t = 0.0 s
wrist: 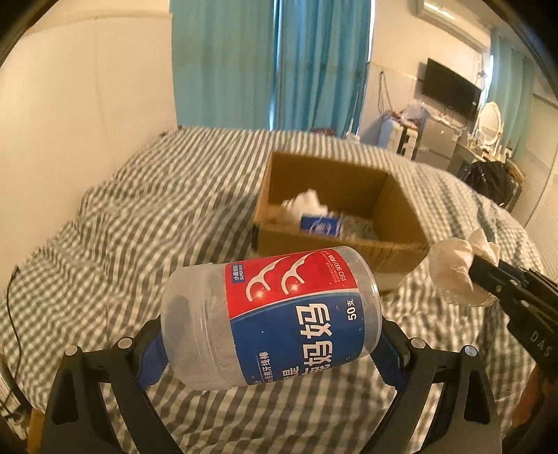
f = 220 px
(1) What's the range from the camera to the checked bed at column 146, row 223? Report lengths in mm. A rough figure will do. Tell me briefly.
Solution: The depth is 324 mm.
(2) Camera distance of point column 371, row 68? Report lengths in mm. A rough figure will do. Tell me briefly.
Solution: Roughly 1385 mm.
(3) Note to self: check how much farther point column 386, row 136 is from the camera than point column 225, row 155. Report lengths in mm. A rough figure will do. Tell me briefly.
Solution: About 1017 mm further away.
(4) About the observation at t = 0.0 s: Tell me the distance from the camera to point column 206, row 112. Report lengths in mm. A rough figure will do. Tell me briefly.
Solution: 918 mm or so.
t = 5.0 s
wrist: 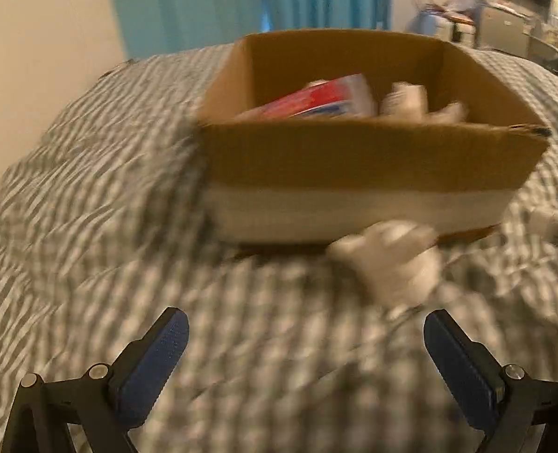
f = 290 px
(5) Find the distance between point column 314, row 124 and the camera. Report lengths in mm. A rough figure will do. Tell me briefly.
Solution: It's 119 mm away.
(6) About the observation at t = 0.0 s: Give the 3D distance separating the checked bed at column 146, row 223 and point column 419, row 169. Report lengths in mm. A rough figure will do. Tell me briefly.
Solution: That's roughly 717 mm.
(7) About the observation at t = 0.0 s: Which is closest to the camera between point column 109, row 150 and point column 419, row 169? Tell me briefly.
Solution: It looks like point column 109, row 150 is nearer.
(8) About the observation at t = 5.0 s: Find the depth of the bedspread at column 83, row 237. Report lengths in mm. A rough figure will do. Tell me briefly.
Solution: It's about 216 mm away.
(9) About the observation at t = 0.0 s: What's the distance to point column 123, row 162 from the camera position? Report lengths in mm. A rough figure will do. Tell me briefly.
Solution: Roughly 469 mm.
